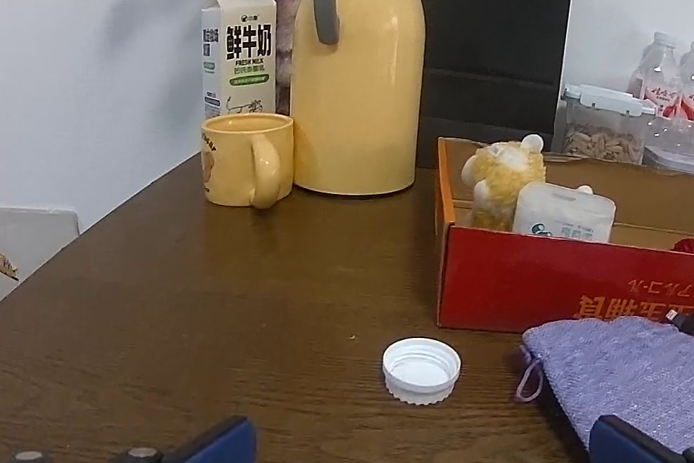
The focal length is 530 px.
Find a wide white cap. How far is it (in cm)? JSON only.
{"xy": [421, 368], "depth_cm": 27.4}
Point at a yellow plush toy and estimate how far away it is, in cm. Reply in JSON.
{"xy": [499, 168], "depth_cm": 35.5}
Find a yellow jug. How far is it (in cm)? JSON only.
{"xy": [358, 26], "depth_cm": 45.0}
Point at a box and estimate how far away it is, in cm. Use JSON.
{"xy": [506, 282], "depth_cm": 31.7}
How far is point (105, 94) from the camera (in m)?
0.73
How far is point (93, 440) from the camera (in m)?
0.22
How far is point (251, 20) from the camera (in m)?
0.53
